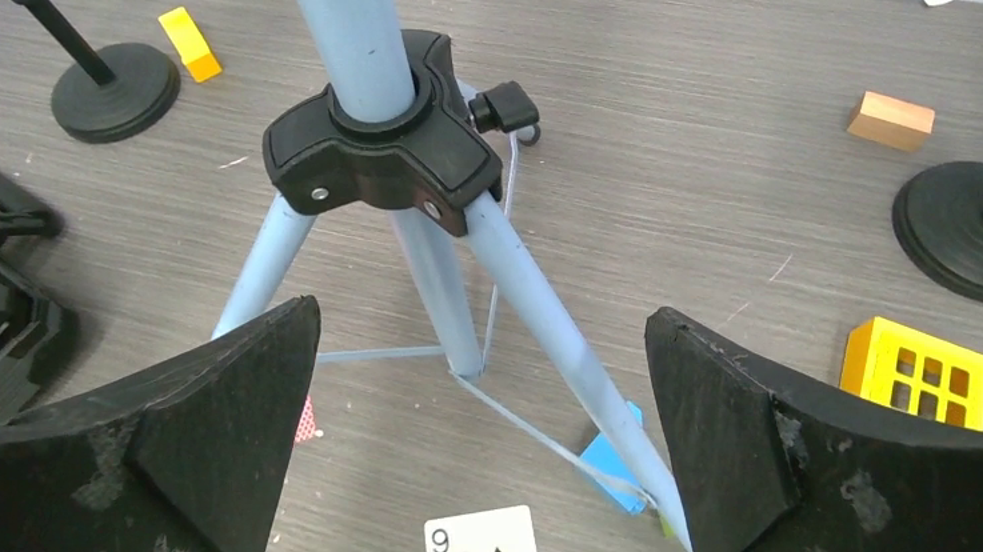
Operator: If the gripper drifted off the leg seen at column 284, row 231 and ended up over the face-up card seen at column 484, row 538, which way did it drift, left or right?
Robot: right
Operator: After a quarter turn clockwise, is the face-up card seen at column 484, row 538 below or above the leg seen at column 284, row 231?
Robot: below
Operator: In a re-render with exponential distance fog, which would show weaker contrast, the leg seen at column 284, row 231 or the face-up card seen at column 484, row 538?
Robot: the face-up card
